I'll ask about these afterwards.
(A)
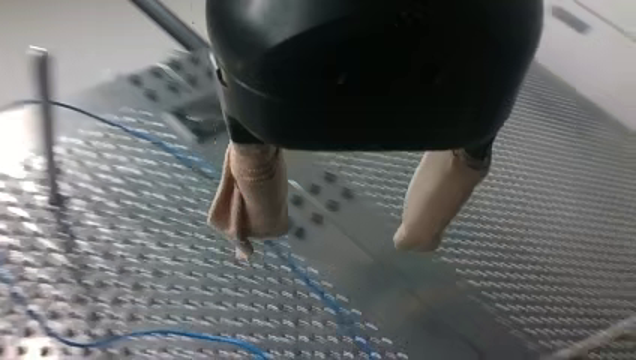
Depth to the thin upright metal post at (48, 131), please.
Around 0.348 m.
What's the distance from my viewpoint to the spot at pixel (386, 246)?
Estimated at 0.511 m.
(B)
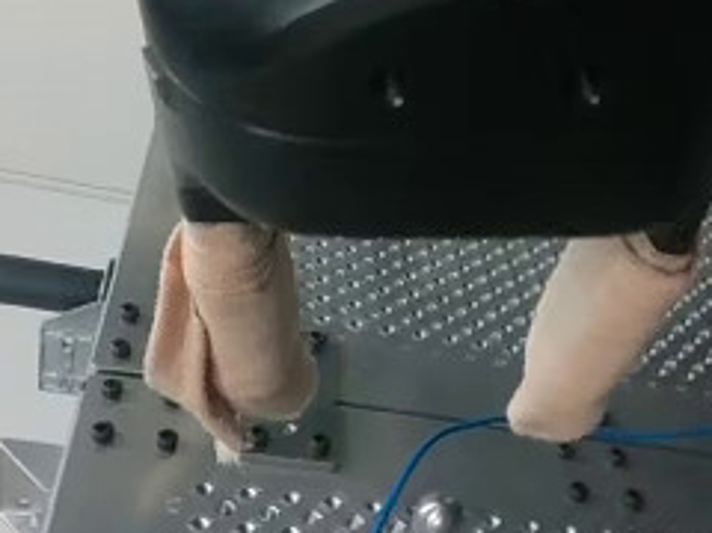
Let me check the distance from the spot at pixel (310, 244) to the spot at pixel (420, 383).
Somewhere around 0.136 m.
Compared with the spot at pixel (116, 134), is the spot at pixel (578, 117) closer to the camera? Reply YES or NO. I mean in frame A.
NO
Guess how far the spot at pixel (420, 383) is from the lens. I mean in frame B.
Close to 0.506 m.
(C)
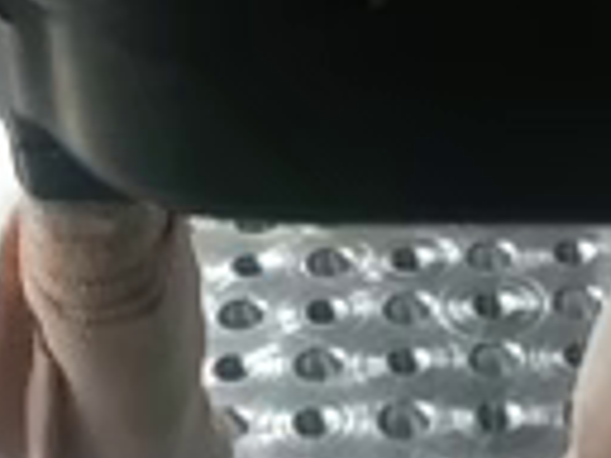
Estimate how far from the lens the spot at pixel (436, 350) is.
It's roughly 0.235 m from the lens.
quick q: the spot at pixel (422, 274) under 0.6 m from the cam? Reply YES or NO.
YES
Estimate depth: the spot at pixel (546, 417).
It's 0.219 m away.
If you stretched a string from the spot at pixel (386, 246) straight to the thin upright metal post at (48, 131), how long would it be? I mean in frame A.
I get 0.341 m.
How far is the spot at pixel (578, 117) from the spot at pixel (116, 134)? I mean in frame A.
~0.824 m
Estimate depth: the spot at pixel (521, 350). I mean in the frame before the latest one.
Roughly 0.554 m.
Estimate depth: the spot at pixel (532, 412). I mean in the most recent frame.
Maybe 0.220 m.
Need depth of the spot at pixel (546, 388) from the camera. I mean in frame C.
I'd say 0.225 m.
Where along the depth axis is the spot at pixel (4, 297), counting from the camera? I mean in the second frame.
That's 0.548 m.
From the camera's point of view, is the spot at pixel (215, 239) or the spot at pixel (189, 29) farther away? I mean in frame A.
The spot at pixel (189, 29) is further away.
